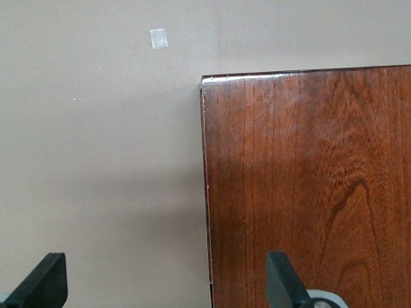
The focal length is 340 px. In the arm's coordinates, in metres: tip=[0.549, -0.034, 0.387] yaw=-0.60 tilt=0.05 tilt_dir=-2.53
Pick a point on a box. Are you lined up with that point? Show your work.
Box: pixel (335, 203)
Going straight down, the gripper lands at: (186, 142)
Offset right in the picture ≈ 0.159 m
Offset up in the picture ≈ -0.034 m
Picture right, in the arm's axes = (cos(yaw), sin(yaw)) = (cos(-0.60), sin(-0.60)) = (0.825, -0.565)
Picture up, in the arm's axes = (-sin(yaw), cos(yaw)) = (0.565, 0.825)
Move = offset right · picture right + offset up · picture up = 0.159 · (0.825, -0.565) + (-0.034) · (0.565, 0.825) = (0.112, -0.118) m
Target = tip + move = (0.549, -0.034) + (0.112, -0.118) = (0.661, -0.152) m
Distance to move = √(0.112² + (-0.118)²) = 0.163 m
Lined up (within 0.02 m)? 0.163 ≥ 0.02, so no
